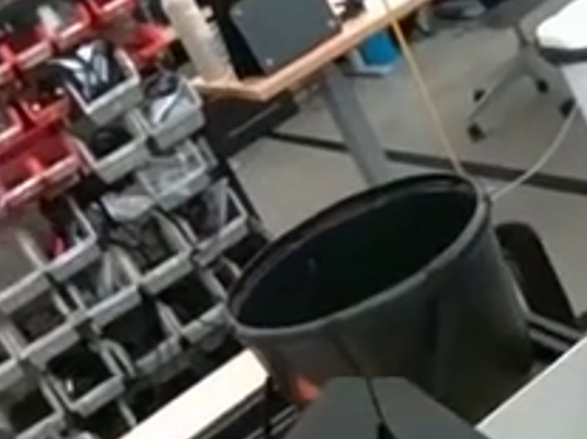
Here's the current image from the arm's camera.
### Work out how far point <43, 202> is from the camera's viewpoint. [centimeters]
212.9 centimeters

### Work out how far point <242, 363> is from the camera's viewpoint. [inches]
31.4 inches

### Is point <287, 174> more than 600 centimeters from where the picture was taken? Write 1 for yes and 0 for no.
0

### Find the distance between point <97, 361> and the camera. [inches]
86.7 inches

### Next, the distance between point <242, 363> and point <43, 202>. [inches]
56.9 inches

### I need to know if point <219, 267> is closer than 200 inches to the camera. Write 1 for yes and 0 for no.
1

